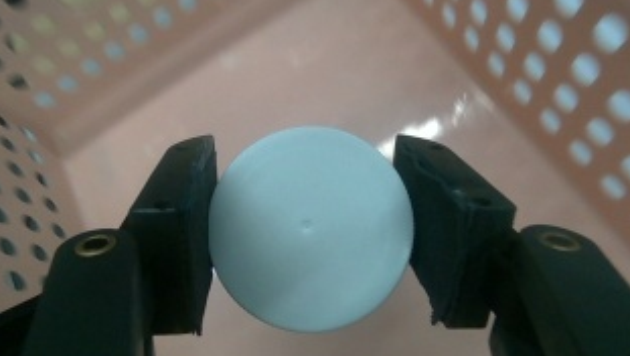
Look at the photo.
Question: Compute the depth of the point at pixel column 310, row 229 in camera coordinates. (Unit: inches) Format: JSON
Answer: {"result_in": 3.7}

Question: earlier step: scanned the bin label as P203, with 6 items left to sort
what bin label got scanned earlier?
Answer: P203

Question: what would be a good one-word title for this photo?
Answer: basket

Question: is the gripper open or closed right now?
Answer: closed on an object

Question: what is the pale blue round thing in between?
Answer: two dark gripper fingers

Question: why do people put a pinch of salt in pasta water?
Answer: it seasons the pasta while it cooks.

